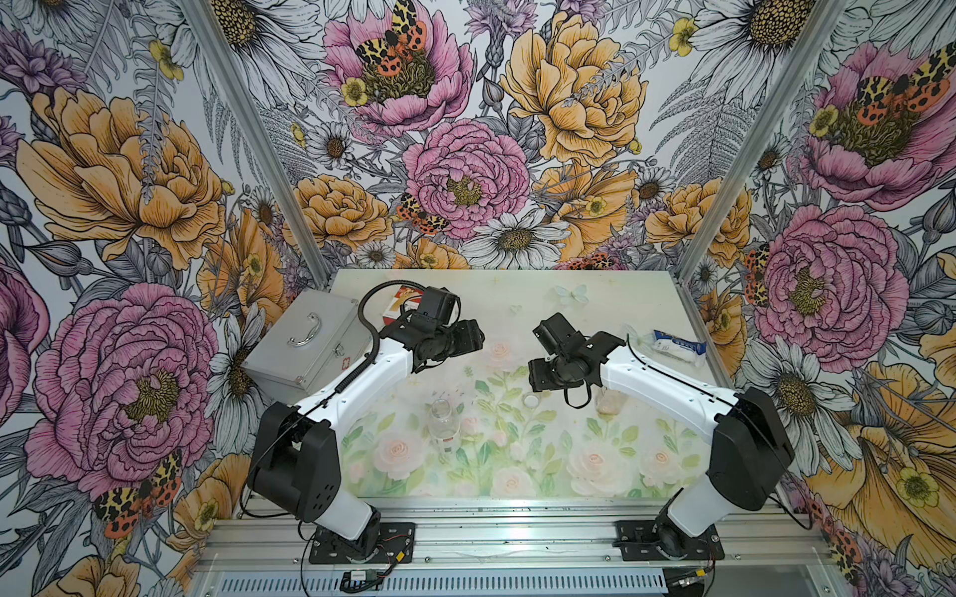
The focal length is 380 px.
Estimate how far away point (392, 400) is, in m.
0.952
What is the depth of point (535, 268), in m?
1.282
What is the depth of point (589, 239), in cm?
117.8
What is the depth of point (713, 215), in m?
1.078
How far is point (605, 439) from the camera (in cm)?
89.5
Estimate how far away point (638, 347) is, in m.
1.070
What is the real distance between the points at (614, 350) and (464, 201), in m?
0.652
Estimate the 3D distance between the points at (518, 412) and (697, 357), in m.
0.511
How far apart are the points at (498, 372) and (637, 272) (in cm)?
62.3
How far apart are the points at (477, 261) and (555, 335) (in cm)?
62.6
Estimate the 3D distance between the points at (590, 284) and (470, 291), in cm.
39.0
